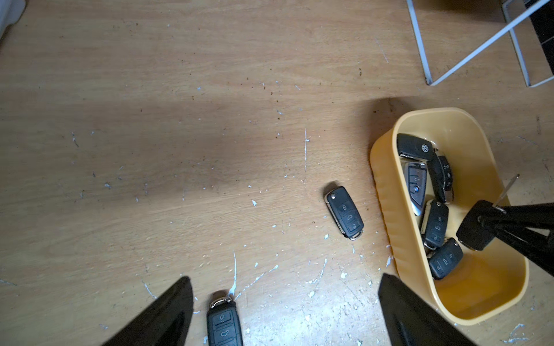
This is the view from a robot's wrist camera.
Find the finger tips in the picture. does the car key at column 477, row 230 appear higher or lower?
Higher
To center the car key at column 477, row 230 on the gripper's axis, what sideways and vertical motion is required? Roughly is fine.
Right by 25 centimetres, down by 9 centimetres
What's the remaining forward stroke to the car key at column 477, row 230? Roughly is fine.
13 centimetres
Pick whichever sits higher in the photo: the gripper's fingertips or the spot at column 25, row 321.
The gripper's fingertips
